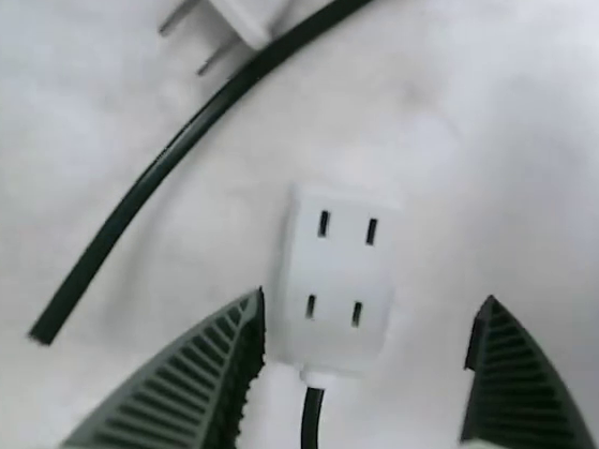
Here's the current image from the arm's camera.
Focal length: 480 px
dist the double outlet at (337, 282) to the spot at (534, 239) = 6 cm
dist the spot at (567, 170) to the spot at (492, 372) = 7 cm
dist the spot at (53, 75) to the spot at (425, 430) = 16 cm
